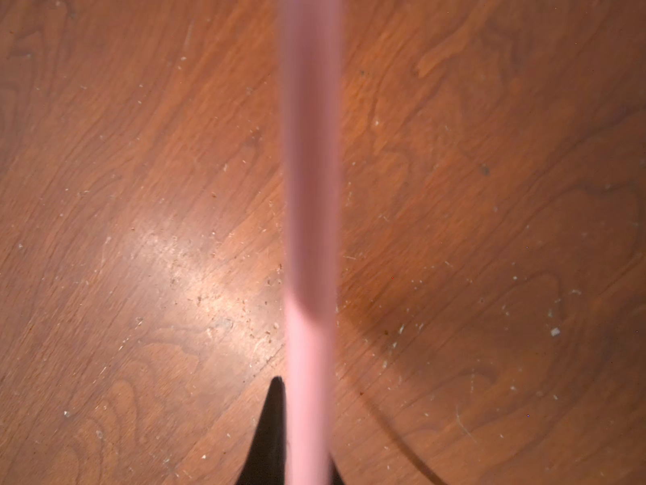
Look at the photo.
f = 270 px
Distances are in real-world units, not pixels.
Work out how far point [578, 367] is from point [581, 375]. A rough figure will do.
4 mm

what is distance of point [445, 141] to the camera
(a) 135 mm (b) 77 mm (c) 235 mm
(a) 135 mm

I'm checking: point [376, 389] further than 300 mm from the camera?
(a) Yes (b) No
(b) No

What's the camera depth reading for point [155, 157]?
(a) 84 mm (b) 140 mm
(b) 140 mm

Tell me the distance from the viewpoint to point [496, 50].
(a) 60 mm (b) 285 mm (c) 621 mm (d) 131 mm
(d) 131 mm

At what distance from the camera does point [396, 107] appear?
(a) 84 mm (b) 213 mm (c) 340 mm (d) 134 mm
(d) 134 mm

